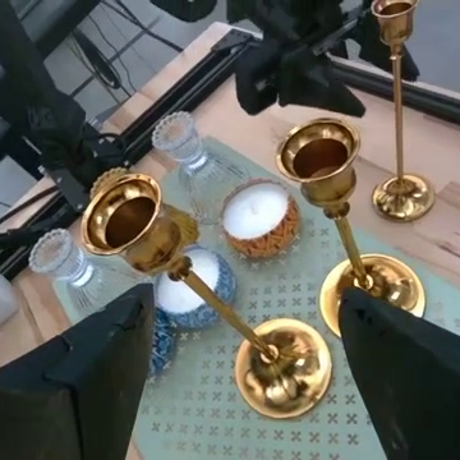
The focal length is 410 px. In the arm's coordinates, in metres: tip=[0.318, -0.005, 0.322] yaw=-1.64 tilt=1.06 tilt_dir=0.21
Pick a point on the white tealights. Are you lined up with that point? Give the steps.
White tealights: pixel (256, 210)
Where the gripper would land if lowered vertically: (361, 432)
Error right in the image ≈ -0.042 m
Error up in the image ≈ 0.158 m
Image right, in the arm's axes = (cos(yaw), sin(yaw)) = (cos(-1.64), sin(-1.64)) = (-0.069, -0.998)
Image up, in the arm's axes = (-sin(yaw), cos(yaw)) = (0.998, -0.069)
Move = error right × image right + error up × image up = -0.042 × (-0.069, -0.998) + 0.158 × (0.998, -0.069) = (0.161, 0.031) m
Target = tip + move = (0.318, -0.005) + (0.161, 0.031) = (0.479, 0.026) m
Length of the move = √(0.161² + 0.031²) = 0.164 m
Lined up (within 0.02 m)? 0.164 ≥ 0.02, so no
